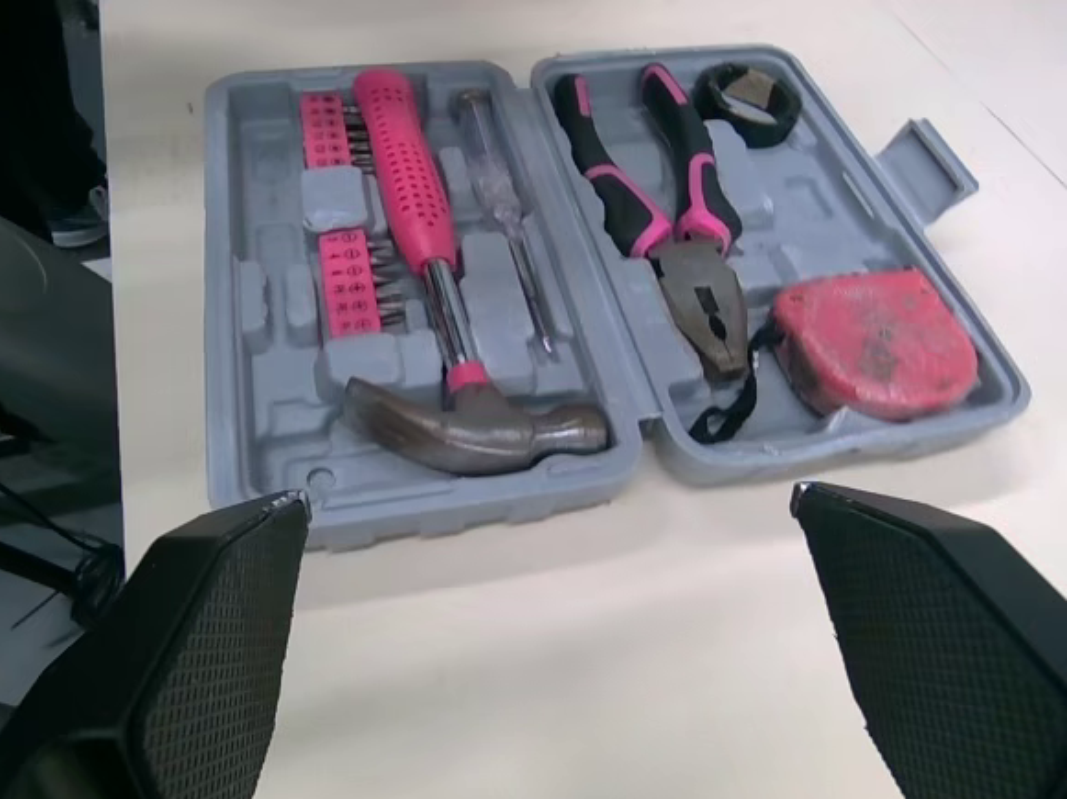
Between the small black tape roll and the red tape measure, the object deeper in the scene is the small black tape roll.
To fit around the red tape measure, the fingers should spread 6.0 cm.
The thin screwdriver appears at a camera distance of 25.8 cm.
